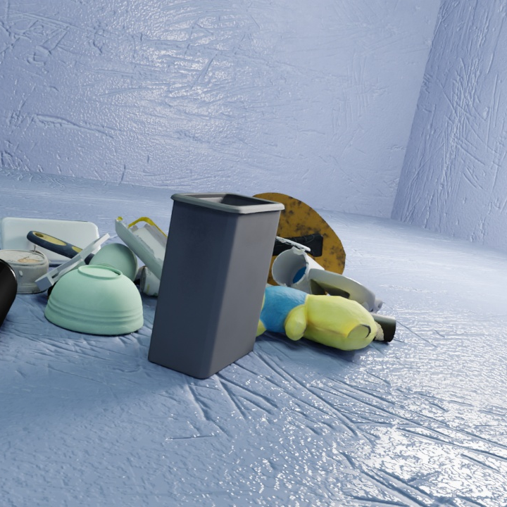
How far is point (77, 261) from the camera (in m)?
1.111
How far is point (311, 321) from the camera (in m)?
0.993
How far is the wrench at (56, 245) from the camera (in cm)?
121.0
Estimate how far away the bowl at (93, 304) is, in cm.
96.6
